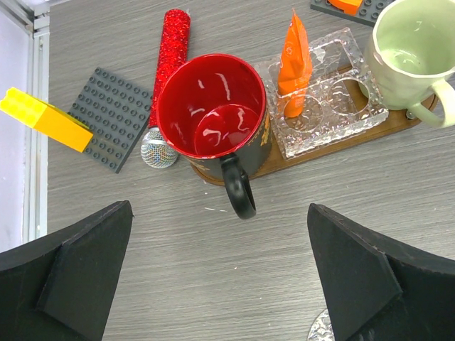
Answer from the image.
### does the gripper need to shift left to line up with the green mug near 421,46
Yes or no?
no

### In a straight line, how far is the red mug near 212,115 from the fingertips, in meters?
0.251

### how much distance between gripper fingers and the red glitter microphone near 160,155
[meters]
0.257

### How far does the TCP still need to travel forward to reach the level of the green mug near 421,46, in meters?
0.239

